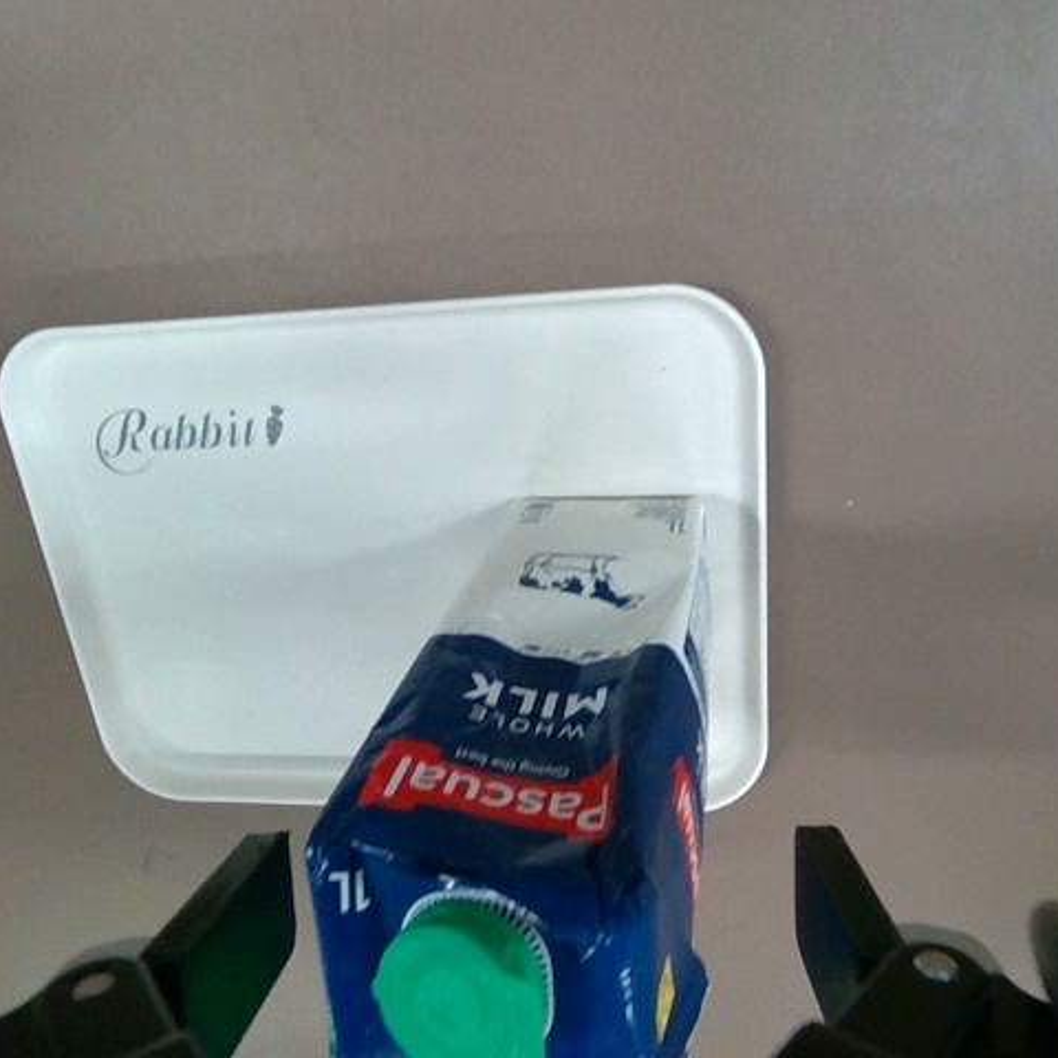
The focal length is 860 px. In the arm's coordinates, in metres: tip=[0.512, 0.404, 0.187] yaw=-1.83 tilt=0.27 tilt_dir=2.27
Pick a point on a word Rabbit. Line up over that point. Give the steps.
Word Rabbit: pixel (190, 433)
Spot straight below the gripper: (558, 799)
Offset right in the image ≈ -0.180 m
Offset up in the image ≈ 0.036 m
Image right, in the arm's axes = (cos(yaw), sin(yaw)) = (cos(-1.83), sin(-1.83)) = (-0.256, -0.967)
Image up, in the arm's axes = (-sin(yaw), cos(yaw)) = (0.967, -0.256)
Move = offset right · image right + offset up · image up = -0.180 · (-0.256, -0.967) + 0.036 · (0.967, -0.256) = (0.081, 0.165) m
Target = tip + move = (0.512, 0.404) + (0.081, 0.165) = (0.593, 0.569) m
Length of the move = √(0.081² + 0.165²) = 0.184 m
Lined up already (within 0.02 m)? 0.184 ≥ 0.02, so no
